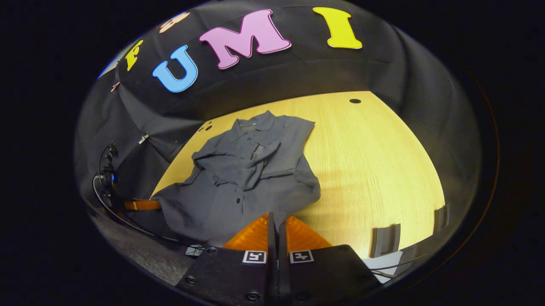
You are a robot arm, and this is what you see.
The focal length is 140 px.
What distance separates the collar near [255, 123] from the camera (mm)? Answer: Approximately 583 millimetres
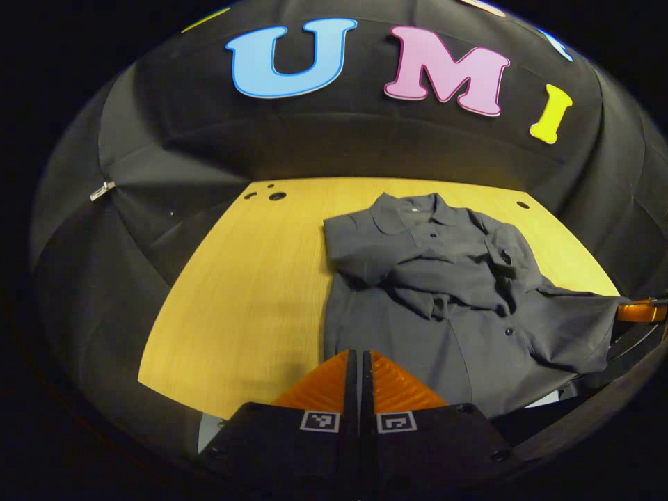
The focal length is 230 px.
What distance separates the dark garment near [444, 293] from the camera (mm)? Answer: Approximately 274 millimetres
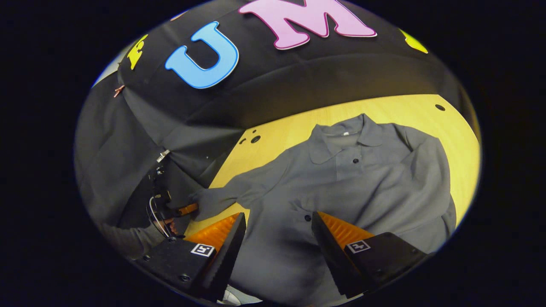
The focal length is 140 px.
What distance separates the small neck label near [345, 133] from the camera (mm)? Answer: Approximately 357 millimetres
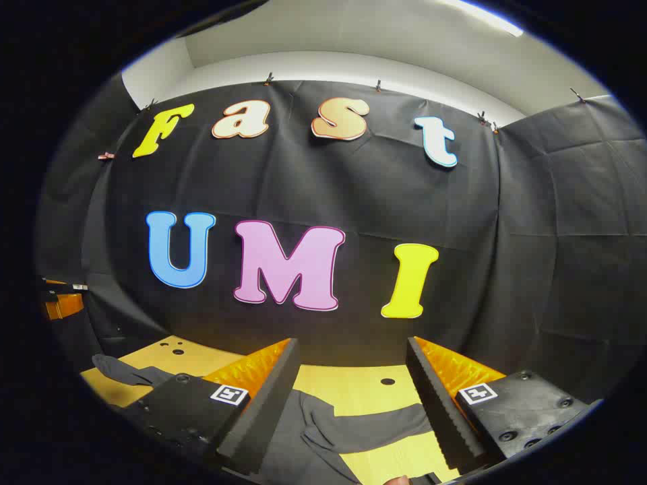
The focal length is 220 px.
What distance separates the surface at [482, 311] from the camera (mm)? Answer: Approximately 655 millimetres
